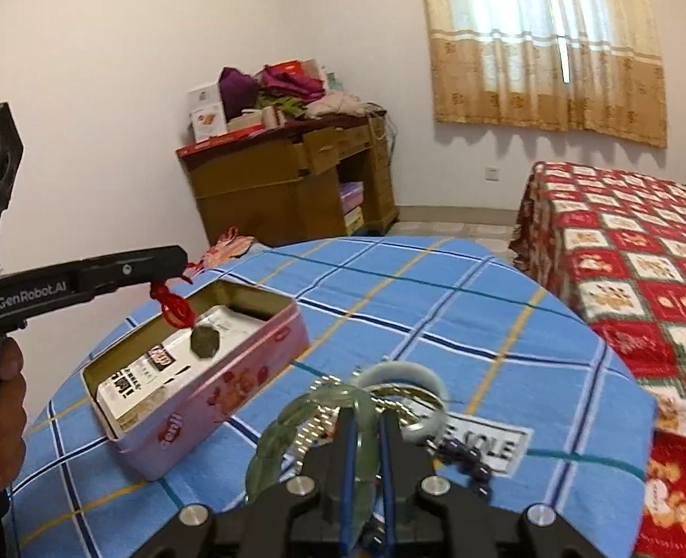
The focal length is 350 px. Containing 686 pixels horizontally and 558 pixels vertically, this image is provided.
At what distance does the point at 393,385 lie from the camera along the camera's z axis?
243 millimetres

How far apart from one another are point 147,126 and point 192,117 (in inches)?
7.74

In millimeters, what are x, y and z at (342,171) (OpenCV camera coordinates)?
(-9, -628, 1946)

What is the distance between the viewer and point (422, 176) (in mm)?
2195

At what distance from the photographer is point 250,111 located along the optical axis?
137.8cm

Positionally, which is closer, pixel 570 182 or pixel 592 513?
pixel 592 513

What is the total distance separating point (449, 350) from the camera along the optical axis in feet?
0.866

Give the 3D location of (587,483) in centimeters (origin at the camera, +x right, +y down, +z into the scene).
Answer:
(12.6, 10.1, 12.1)

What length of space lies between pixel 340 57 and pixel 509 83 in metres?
1.064

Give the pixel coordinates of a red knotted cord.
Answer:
(174, 308)

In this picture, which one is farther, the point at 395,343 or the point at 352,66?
the point at 352,66

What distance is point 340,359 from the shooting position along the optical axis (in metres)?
0.288

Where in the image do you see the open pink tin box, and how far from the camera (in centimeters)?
(239, 392), 25.7 centimeters

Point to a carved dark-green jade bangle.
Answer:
(284,443)

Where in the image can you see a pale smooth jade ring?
(402,378)

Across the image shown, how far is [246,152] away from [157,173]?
15.83 inches

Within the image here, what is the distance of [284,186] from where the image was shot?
4.178ft

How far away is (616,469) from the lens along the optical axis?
118 mm

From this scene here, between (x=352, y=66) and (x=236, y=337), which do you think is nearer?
(x=236, y=337)

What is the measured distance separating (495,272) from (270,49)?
2.124 meters

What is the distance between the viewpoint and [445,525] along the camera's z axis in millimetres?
54

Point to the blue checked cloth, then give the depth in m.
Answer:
(430, 308), 0.319 m
